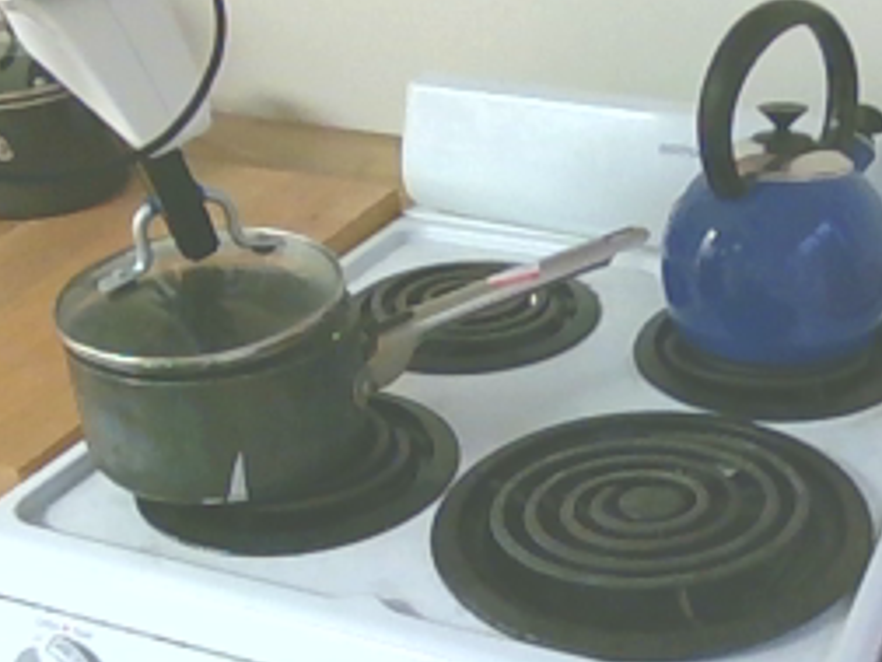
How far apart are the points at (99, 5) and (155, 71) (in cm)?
3.3
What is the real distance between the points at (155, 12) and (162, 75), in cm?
2.6
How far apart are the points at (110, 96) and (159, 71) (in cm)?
2.3
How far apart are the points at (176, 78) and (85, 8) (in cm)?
4.4
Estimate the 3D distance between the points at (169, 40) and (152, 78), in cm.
1.8
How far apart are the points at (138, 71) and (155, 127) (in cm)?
2.5
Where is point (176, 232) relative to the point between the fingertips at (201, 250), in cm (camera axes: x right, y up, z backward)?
-0.5, 0.5, 2.4
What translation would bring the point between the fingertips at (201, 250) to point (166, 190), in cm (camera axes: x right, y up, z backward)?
-0.4, 2.3, 4.2
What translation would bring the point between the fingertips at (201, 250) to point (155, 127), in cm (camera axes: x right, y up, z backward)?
2.7, 2.7, 14.4
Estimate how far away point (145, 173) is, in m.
0.682
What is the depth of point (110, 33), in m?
0.569
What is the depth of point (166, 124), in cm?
59.5
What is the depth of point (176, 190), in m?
0.699
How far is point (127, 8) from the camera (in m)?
0.570
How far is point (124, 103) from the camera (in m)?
0.582
